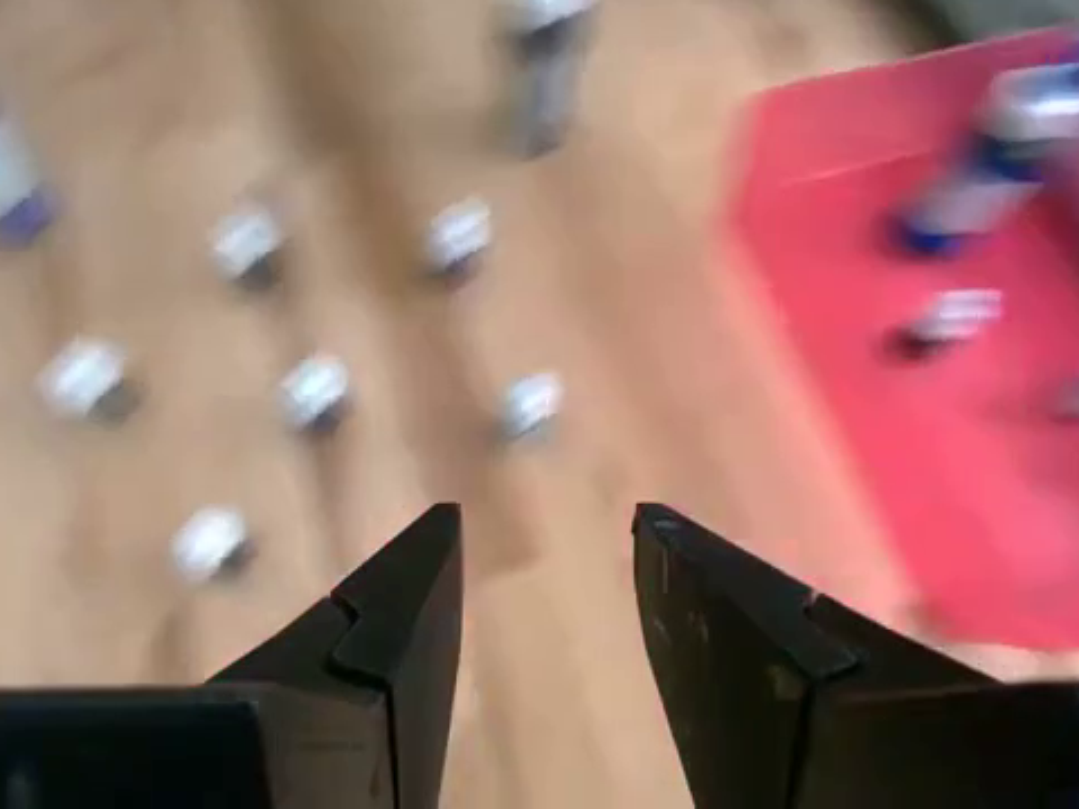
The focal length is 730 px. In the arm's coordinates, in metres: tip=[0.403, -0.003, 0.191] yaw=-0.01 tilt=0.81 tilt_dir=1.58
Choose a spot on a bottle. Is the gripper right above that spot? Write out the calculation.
Bottle: at (1050, 100)
Spot straight below the gripper: (523, 669)
Gap right in the picture ≈ 0.210 m
Gap up in the picture ≈ 0.203 m
Picture right, in the arm's axes = (cos(yaw), sin(yaw)) = (cos(-0.01), sin(-0.01)) = (1.000, -0.010)
Picture up, in the arm's axes = (-sin(yaw), cos(yaw)) = (0.010, 1.000)
Move = gap right · picture right + gap up · picture up = 0.210 · (1.000, -0.010) + 0.203 · (0.010, 1.000) = (0.212, 0.201) m
New position = tip + move = (0.403, -0.003) + (0.212, 0.201) = (0.615, 0.198) m
Length of the move = √(0.212² + 0.201²) = 0.292 m
Lined up (within 0.02 m)? 0.292 ≥ 0.02, so no
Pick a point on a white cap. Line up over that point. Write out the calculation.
White cap: at (212, 538)
Spot straight below the gripper: (523, 669)
Gap right in the picture ≈ -0.115 m
Gap up in the picture ≈ 0.040 m
Picture right, in the arm's axes = (cos(yaw), sin(yaw)) = (cos(-0.01), sin(-0.01)) = (1.000, -0.010)
Picture up, in the arm's axes = (-sin(yaw), cos(yaw)) = (0.010, 1.000)
Move = gap right · picture right + gap up · picture up = -0.115 · (1.000, -0.010) + 0.040 · (0.010, 1.000) = (-0.115, 0.041) m
New position = tip + move = (0.403, -0.003) + (-0.115, 0.041) = (0.288, 0.038) m
Length of the move = √((-0.115)² + 0.041²) = 0.122 m
Lined up already (within 0.02 m)? 0.122 ≥ 0.02, so no
